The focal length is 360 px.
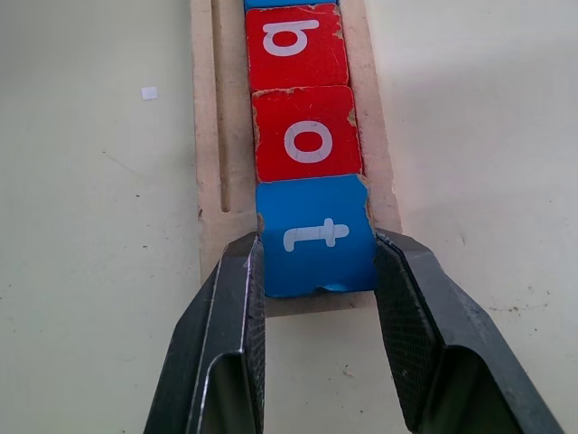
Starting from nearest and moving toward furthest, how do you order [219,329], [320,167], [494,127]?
[219,329] → [320,167] → [494,127]

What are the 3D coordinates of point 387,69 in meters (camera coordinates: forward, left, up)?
(0.125, -0.036, 0.052)

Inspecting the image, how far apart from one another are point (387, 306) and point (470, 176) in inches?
2.41

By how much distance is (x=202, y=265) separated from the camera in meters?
0.110

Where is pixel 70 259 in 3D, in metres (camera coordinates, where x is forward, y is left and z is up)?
(0.117, 0.071, -0.014)

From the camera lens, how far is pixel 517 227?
11.5 cm

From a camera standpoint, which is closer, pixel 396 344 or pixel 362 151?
pixel 396 344

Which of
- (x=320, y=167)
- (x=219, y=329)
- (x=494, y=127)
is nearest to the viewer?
(x=219, y=329)

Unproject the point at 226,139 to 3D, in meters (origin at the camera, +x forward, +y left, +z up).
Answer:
(0.118, 0.019, 0.025)

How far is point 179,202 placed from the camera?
119 millimetres

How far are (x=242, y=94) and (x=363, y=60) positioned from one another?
4.3 centimetres

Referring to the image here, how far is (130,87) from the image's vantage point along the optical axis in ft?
0.424

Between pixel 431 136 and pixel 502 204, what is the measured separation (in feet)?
0.105

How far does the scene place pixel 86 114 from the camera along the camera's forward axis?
0.128 m

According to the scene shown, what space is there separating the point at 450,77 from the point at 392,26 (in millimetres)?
28

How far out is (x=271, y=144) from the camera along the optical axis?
0.103m

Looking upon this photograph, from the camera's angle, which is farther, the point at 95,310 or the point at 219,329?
the point at 95,310

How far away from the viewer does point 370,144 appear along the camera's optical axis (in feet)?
0.378

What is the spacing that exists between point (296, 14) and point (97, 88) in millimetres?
76

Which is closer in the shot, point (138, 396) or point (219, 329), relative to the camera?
point (219, 329)

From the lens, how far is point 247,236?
0.094 meters

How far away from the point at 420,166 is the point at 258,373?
8.5cm

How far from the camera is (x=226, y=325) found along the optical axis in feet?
0.206
